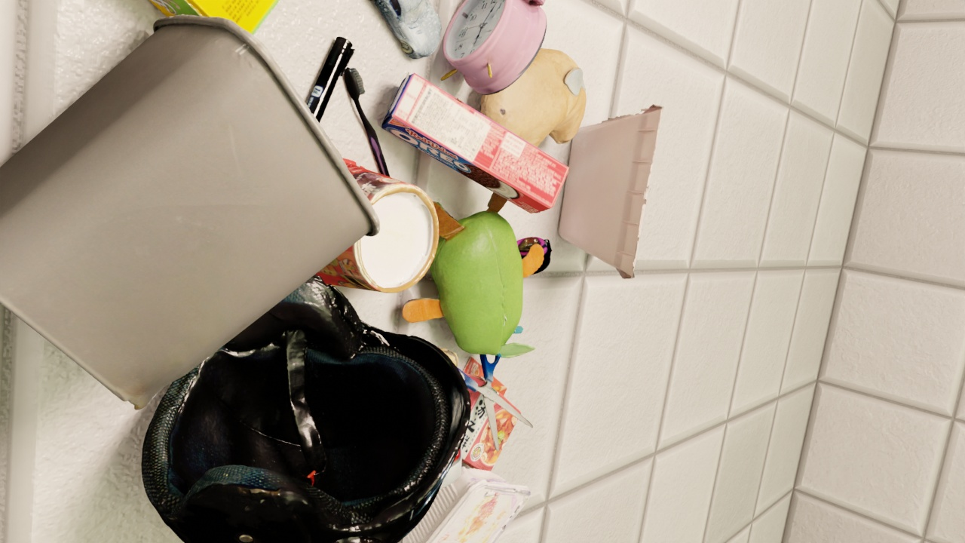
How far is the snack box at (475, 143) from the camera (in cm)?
76.5
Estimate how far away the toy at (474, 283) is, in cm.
85.9
